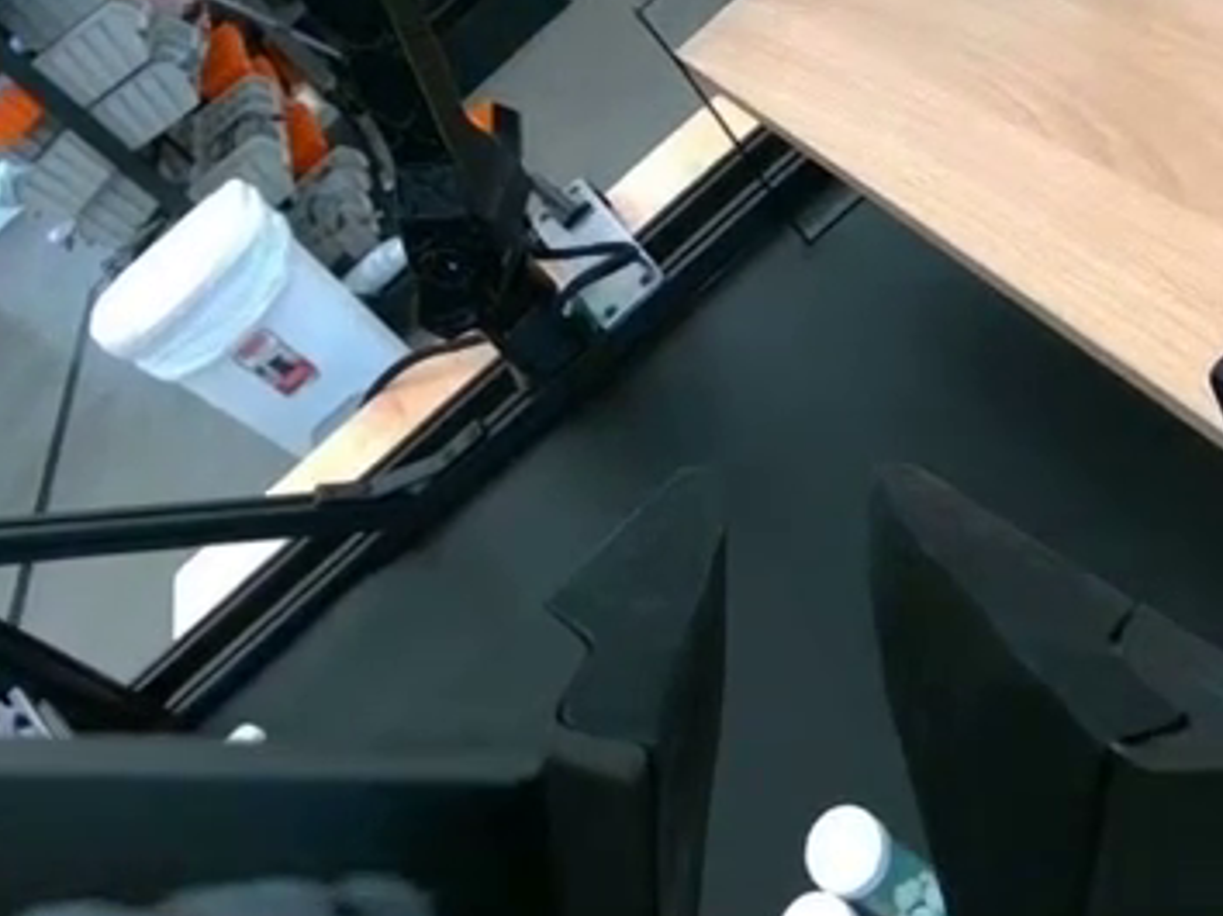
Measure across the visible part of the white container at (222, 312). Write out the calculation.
Real size ≈ 38.7 cm
Opposite edges: (188, 390), (315, 263)
Size in pixels = sqrt((315 - 188)^2 + (390 - 263)^2) = 180 px
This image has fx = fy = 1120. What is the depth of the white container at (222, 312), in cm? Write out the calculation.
Distance = focal length * real size / size in pixels = 1120 * 38.7 / 180 = 240.8 cm
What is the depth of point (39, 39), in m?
2.377
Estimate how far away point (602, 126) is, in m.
3.016
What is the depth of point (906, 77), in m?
0.442
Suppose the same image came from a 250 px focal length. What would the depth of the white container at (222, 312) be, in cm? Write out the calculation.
Distance = focal length * real size / size in pixels = 250 * 38.7 / 180 = 53.8 cm
